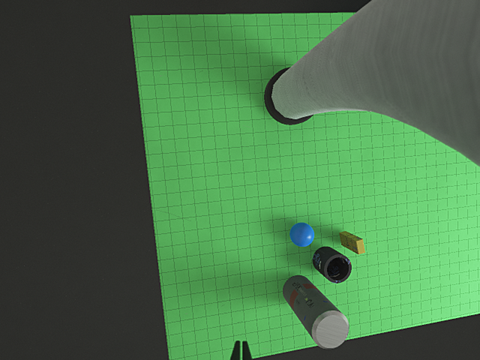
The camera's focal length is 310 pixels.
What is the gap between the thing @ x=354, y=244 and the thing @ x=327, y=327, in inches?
approx. 3.3 inches
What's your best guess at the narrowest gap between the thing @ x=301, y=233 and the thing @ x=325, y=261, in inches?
approx. 1.2 inches
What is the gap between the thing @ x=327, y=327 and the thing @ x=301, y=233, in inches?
approx. 2.2 inches
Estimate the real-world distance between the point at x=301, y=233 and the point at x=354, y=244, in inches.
approx. 3.4 inches
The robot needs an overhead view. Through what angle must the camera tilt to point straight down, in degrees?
approx. 10 degrees
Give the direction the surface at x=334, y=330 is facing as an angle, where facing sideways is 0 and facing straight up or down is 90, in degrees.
approx. 90 degrees
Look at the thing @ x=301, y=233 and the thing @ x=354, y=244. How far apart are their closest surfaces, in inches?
approx. 2.2 inches
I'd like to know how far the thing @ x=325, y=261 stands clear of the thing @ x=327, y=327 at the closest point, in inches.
approx. 0.8 inches
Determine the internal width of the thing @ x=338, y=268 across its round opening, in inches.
approx. 1.5 inches
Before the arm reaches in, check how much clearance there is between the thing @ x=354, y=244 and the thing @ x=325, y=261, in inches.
approx. 0.6 inches
